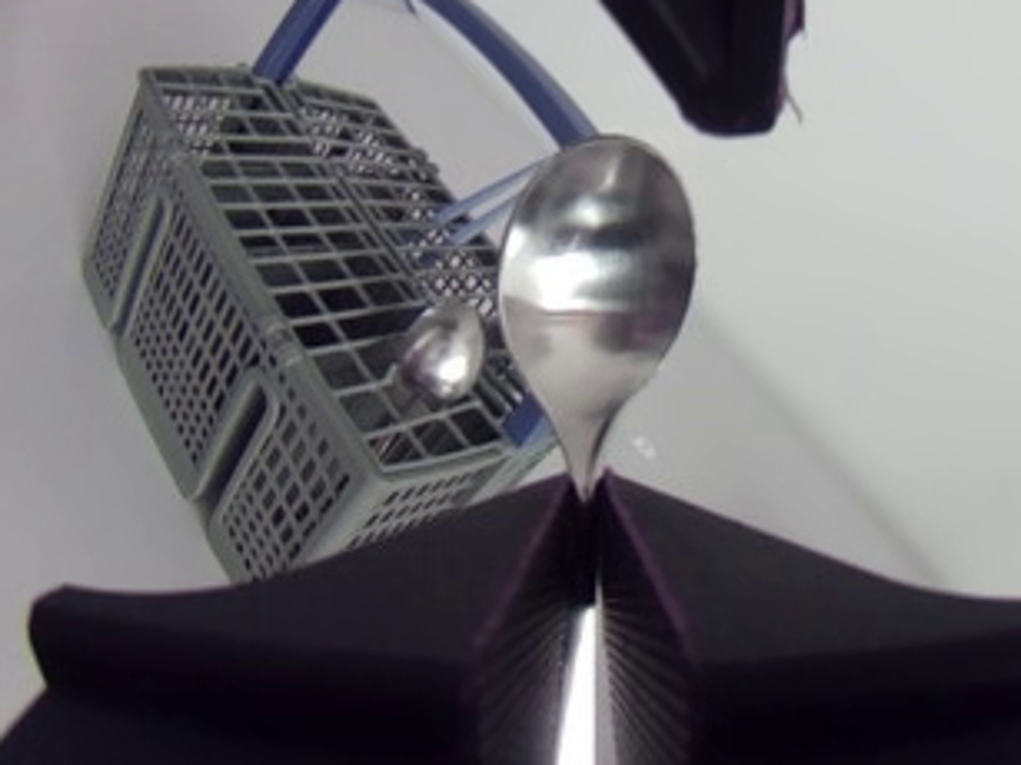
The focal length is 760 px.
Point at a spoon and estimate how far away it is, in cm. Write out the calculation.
Pixel: (600, 301)
Opposite edges: (497, 291), (678, 336)
Apparent span = √((678 − 497)² + (336 − 291)²) = 187 px
Physical span ≈ 2.4 cm
Depth = focal length × physical span ÷ apparent span = 760 × 2.4 ÷ 187 = 9.8 cm
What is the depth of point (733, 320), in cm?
81.1
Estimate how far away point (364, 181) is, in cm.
32.7
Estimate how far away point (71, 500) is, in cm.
24.3
